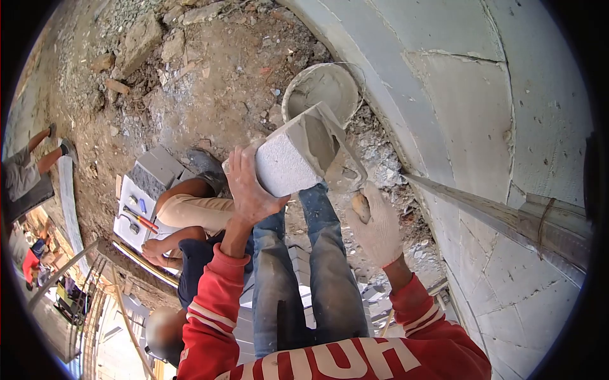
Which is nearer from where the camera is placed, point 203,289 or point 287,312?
point 203,289

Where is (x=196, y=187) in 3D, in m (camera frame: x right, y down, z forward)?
(-0.376, 0.021, 0.631)

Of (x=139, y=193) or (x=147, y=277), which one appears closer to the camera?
(x=139, y=193)

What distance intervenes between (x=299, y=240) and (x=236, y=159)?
106.0 cm

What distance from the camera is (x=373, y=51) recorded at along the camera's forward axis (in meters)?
0.36

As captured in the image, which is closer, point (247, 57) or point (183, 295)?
point (183, 295)

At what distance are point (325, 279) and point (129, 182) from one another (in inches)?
33.57

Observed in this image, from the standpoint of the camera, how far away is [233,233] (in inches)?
13.36

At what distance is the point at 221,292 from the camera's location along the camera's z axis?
0.29 meters

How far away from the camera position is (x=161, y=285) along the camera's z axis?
1628 millimetres

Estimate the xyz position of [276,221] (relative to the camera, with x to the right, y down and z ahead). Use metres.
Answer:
(-0.089, 0.147, 0.716)

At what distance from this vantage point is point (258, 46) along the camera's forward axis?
63.8 cm

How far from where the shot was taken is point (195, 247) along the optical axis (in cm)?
53.9

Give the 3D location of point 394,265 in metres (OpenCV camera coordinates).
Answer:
(0.172, 0.153, 0.305)

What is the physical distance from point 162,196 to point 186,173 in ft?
1.35

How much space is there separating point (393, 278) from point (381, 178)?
0.80 m

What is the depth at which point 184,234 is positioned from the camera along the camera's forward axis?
57.1 cm

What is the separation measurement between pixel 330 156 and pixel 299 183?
76 mm

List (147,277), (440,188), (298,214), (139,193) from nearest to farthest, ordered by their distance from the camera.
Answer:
(440,188), (139,193), (298,214), (147,277)

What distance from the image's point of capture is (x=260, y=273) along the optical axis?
1.801 ft

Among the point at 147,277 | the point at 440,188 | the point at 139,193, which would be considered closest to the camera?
the point at 440,188

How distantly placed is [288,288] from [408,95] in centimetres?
62.1

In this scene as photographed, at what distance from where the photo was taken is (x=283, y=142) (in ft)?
0.94
